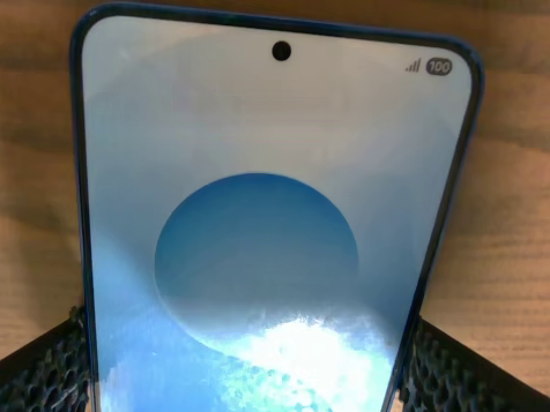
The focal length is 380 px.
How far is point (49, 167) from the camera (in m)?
0.082
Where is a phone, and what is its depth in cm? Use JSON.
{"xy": [274, 128], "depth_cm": 7.6}
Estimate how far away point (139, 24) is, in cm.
7.1
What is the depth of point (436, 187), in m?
0.081
